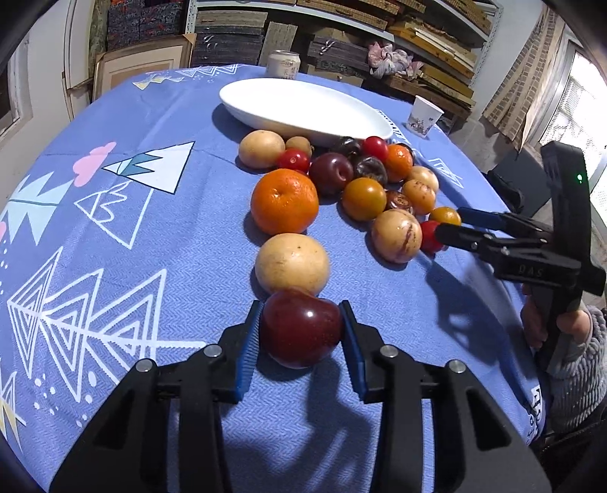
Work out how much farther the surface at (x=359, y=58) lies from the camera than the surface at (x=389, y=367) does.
939 millimetres.
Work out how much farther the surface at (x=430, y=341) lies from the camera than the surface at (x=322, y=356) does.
45 millimetres.
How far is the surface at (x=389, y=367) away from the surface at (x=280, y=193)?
117 millimetres.
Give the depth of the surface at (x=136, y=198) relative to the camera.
161 millimetres.
